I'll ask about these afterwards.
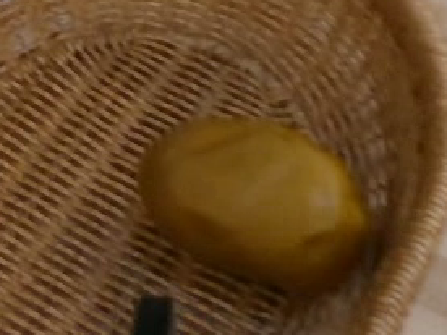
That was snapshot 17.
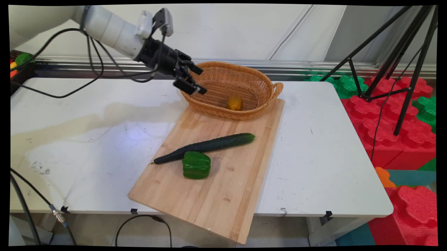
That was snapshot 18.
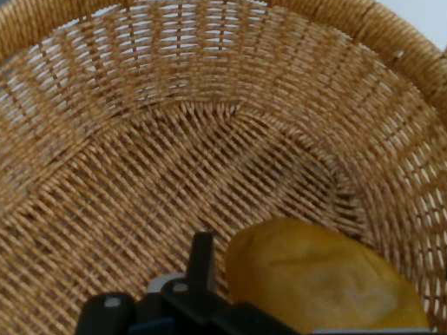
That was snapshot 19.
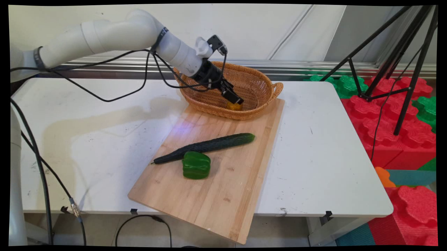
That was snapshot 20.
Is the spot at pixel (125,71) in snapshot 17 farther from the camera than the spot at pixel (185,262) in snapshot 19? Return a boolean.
True

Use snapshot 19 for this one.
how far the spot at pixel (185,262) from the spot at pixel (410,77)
5.6 in

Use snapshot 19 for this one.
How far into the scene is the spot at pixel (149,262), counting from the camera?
10.3 in

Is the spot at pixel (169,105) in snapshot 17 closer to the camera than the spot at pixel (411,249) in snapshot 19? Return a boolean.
False

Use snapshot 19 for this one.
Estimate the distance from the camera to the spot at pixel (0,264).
10.1 in

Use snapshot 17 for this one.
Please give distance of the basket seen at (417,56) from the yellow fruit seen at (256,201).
3.4 in

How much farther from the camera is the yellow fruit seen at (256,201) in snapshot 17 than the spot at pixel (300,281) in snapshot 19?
5.7 in

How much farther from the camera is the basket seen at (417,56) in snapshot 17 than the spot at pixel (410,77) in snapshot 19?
4.5 in

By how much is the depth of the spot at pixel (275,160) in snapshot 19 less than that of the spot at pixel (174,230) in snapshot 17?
2.9 in

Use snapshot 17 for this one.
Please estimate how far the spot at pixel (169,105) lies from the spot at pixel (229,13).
2.1 in

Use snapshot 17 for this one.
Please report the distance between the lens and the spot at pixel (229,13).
17.8 in

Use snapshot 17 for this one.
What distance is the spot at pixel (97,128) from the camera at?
17.1 in

